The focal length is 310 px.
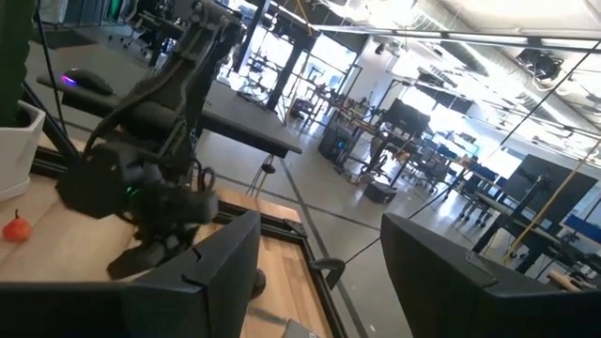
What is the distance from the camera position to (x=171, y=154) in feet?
1.247

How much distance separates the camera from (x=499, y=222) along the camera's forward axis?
2.626 meters

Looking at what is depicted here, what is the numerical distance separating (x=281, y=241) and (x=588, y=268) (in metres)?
2.843

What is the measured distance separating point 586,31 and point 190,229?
4.304m

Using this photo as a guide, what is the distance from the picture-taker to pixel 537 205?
7.653 ft

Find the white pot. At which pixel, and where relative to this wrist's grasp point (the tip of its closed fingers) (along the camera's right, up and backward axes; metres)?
(17,136), offset (-0.421, 0.069, -0.332)

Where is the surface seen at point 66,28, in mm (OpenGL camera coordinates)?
(-3124, 1917, -4062)

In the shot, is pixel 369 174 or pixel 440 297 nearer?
pixel 440 297

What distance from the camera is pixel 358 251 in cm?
301.0

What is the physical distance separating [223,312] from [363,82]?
217.64 inches

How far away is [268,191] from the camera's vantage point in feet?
10.693

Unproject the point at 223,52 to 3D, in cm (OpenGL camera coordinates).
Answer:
(-12.7, 20.3, -51.9)

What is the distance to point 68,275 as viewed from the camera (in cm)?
42.9

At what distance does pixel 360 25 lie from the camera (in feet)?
16.564

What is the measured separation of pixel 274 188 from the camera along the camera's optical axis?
3390mm

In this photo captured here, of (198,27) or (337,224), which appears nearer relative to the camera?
(198,27)

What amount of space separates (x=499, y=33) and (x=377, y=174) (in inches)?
100.18

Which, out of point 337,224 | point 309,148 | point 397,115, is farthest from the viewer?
point 309,148
